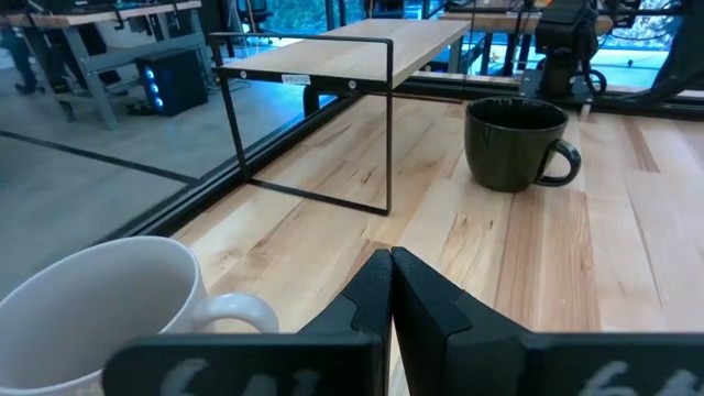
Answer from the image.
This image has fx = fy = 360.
**Question:** With pixel columns counted from the left edge, is the centre column minus the black mug's column negative or positive?
**Answer:** Negative.

**Question:** With pixel columns counted from the left edge, is the black mug's column minus the centre column positive or negative?
**Answer:** Positive.

**Question:** Which vertical line of a 3x3 composition grid lies closer to the handle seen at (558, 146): right or left?
**Answer:** Right.

